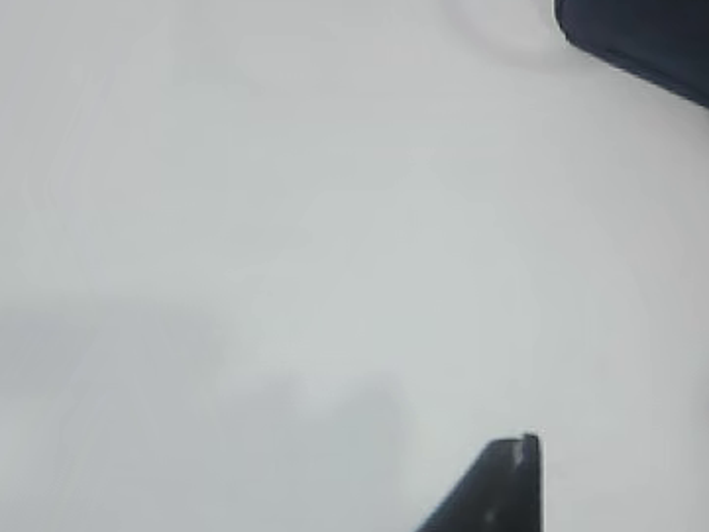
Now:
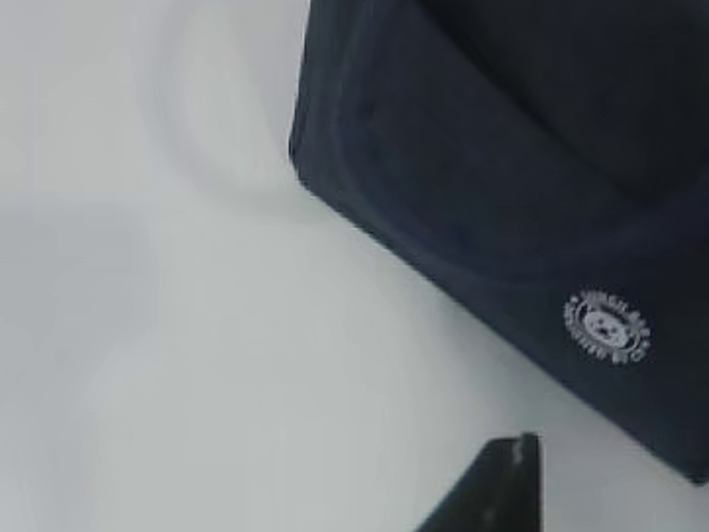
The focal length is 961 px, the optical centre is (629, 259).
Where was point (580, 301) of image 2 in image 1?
out of view
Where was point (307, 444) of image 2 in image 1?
[608, 234]
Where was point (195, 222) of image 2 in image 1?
[493, 82]
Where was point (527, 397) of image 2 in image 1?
out of view
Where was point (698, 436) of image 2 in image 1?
out of view
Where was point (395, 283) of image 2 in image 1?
[664, 112]
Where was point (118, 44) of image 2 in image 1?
out of view
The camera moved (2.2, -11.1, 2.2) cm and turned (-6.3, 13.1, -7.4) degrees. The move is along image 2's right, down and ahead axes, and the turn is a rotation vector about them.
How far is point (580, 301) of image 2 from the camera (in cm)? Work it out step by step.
Match in image 1: out of view, so can't triangulate
Estimated depth ≈ 28.1 cm
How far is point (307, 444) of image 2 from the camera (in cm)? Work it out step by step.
Match in image 1: (608, 234)
Lens distortion: small
With the camera's turn undone = (608, 234) rotated by (6.3, -13.1, 7.4) degrees = (393, 108)
Disparity in y = 108 - 444 = -336 px
Pixels from centre = 108 - 259 = -151 px
Depth = (focal length × move down - pixels from centre × move ahead) / disparity = (961 × (-11.1) - (-151) × 2.2) / (-336) = (-10667.1 - (-332.2)) / (-336) = -10334.9 / (-336) = 30.8 cm
